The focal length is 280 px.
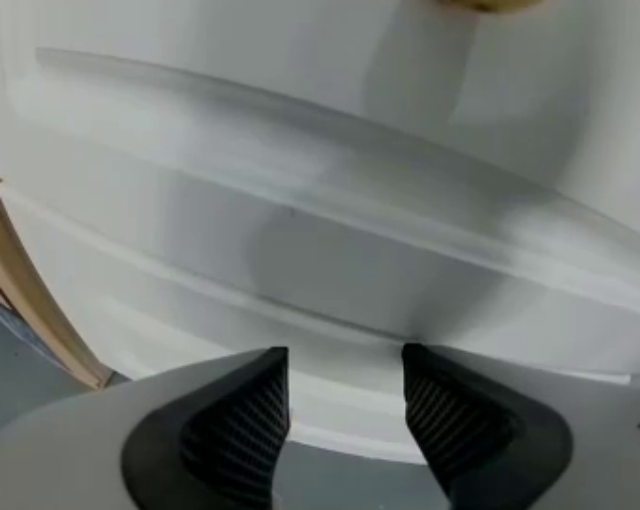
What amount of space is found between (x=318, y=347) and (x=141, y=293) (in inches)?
3.29

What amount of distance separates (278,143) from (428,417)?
0.313 ft

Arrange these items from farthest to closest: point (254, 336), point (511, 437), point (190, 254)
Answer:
point (254, 336) > point (190, 254) > point (511, 437)

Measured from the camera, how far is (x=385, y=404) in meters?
0.14

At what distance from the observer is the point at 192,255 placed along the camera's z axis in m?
0.10

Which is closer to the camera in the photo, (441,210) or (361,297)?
(441,210)

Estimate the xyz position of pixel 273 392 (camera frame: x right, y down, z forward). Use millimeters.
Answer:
(-16, 46, 92)

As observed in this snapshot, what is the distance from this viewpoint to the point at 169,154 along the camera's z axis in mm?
71

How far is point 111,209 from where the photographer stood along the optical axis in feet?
0.30

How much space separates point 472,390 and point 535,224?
4.7cm

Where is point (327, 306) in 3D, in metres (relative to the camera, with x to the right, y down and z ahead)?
(0.002, 0.018, 0.097)

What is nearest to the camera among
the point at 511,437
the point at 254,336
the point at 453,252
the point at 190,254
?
the point at 511,437

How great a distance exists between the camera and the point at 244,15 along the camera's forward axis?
44 millimetres

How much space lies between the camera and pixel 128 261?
109mm

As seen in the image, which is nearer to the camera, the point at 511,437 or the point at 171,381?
the point at 511,437

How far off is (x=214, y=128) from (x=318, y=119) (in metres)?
0.03

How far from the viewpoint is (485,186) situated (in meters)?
0.06

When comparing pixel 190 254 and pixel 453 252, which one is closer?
pixel 453 252

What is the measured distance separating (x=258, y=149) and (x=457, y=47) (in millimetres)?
49

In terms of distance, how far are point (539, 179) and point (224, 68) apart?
7.6cm

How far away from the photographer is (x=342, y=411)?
0.518 ft

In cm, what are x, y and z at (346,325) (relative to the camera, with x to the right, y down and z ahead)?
(0.9, 2.6, 10.2)

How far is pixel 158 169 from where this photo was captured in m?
0.07
